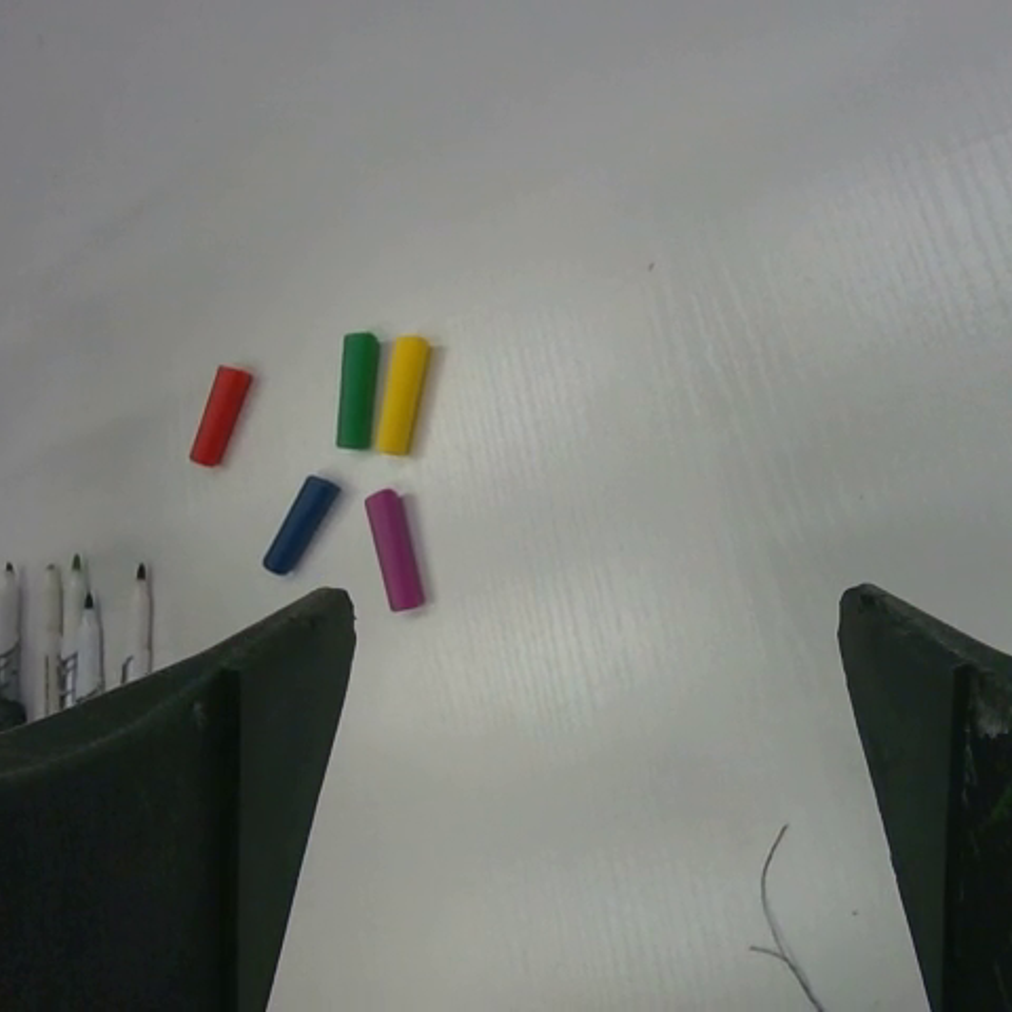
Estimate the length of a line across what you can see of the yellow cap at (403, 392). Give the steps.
Actual size ~ 4.1 cm
Endpoints: (391, 453), (415, 335)
Apparent size = sqrt((415 - 391)**2 + (453 - 335)**2) = 120 px
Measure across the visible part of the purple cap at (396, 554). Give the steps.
Actual size ~ 4.2 cm
Endpoints: (382, 490), (408, 609)
Apparent size = sqrt((408 - 382)**2 + (609 - 490)**2) = 122 px
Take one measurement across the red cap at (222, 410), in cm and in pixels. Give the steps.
Actual size ~ 4.1 cm
Endpoints: (204, 466), (237, 368)
Apparent size = sqrt((237 - 204)**2 + (466 - 368)**2) = 103 px
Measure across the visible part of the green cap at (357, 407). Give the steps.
Actual size ~ 4.2 cm
Endpoints: (354, 450), (363, 332)
Apparent size = sqrt((363 - 354)**2 + (450 - 332)**2) = 118 px
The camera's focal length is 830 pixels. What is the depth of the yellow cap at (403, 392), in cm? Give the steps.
Depth = focal length * actual size / apparent size = 830 * 4.1 / 120 = 28.4 cm
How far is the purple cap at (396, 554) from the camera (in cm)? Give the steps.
Depth = focal length * actual size / apparent size = 830 * 4.2 / 122 = 28.6 cm
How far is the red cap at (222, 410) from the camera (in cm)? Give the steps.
Depth = focal length * actual size / apparent size = 830 * 4.1 / 103 = 33.0 cm
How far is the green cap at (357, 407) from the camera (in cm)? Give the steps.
Depth = focal length * actual size / apparent size = 830 * 4.2 / 118 = 29.5 cm
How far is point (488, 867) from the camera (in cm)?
27.3
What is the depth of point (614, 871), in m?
0.26
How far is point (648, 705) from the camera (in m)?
0.25
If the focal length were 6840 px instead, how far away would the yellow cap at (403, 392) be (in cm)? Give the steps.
Depth = focal length * actual size / apparent size = 6840 * 4.1 / 120 = 233.7 cm
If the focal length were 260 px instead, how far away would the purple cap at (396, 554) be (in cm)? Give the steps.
Depth = focal length * actual size / apparent size = 260 * 4.2 / 122 = 9.0 cm
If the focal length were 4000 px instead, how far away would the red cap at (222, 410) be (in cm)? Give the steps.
Depth = focal length * actual size / apparent size = 4000 * 4.1 / 103 = 159.2 cm
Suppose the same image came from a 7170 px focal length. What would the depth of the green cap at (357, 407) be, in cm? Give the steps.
Depth = focal length * actual size / apparent size = 7170 * 4.2 / 118 = 255.2 cm
